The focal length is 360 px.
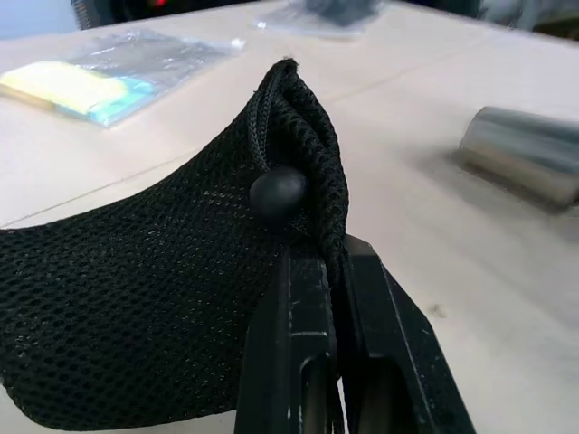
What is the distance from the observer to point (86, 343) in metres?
0.101

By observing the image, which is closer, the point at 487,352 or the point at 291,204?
the point at 291,204

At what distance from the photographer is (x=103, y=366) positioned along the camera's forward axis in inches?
3.89

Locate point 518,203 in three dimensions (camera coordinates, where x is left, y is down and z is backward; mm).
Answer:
(-164, -11, -253)

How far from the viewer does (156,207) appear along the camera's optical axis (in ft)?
0.372

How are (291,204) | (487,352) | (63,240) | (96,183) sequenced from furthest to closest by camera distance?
(96,183) > (487,352) > (63,240) > (291,204)

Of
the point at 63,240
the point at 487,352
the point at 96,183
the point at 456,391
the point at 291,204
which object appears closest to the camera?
the point at 456,391

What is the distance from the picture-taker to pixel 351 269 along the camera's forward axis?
7.1 cm

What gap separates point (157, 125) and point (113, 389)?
270mm

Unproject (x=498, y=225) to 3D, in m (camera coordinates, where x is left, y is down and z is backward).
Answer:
(-0.138, 0.005, -0.234)

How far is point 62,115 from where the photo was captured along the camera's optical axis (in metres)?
0.328

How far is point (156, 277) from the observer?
0.351 ft

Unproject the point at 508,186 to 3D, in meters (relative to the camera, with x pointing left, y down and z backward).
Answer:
(-0.167, -0.024, -0.268)

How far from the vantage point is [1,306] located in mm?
105

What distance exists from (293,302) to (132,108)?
1.099ft

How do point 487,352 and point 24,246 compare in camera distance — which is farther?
point 487,352

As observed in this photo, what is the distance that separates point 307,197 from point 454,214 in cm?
18.8

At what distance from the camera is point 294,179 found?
0.282 ft

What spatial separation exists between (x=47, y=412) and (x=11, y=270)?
0.147 feet

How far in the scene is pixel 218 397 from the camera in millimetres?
93

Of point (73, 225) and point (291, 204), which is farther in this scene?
point (73, 225)

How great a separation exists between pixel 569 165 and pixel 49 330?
0.283 m

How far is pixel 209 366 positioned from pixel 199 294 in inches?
0.78
